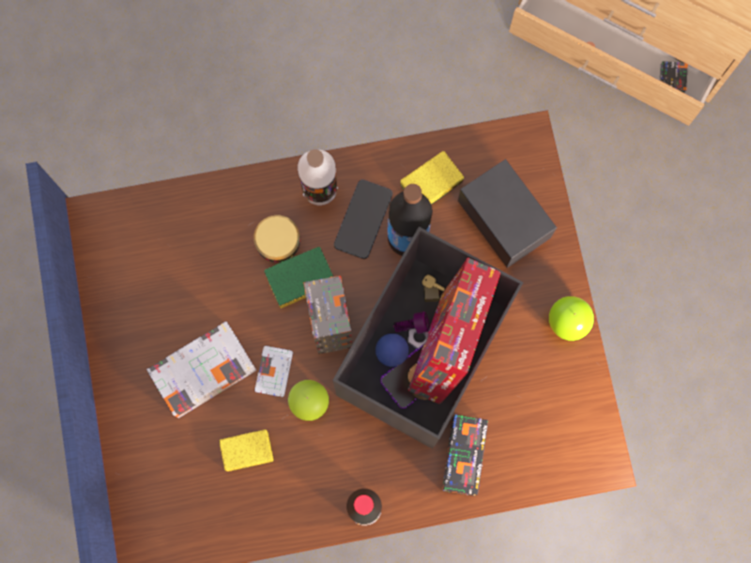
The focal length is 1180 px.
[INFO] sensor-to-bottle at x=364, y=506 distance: 6.2 ft.
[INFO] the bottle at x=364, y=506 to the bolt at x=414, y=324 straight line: 1.2 ft.
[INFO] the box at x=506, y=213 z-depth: 7.1 ft.
